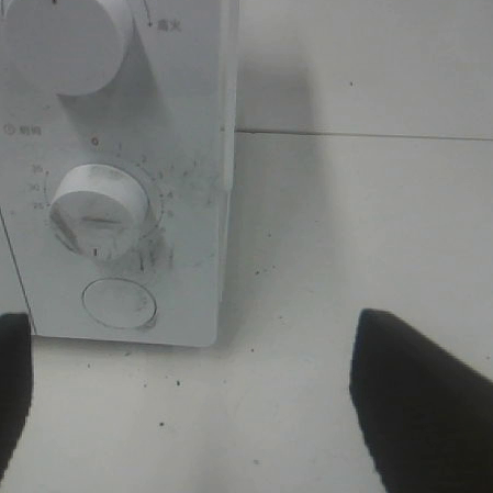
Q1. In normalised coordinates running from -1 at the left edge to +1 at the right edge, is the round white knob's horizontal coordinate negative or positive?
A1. negative

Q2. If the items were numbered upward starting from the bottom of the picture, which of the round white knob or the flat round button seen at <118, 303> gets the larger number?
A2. the round white knob

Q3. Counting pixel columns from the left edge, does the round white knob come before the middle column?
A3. yes

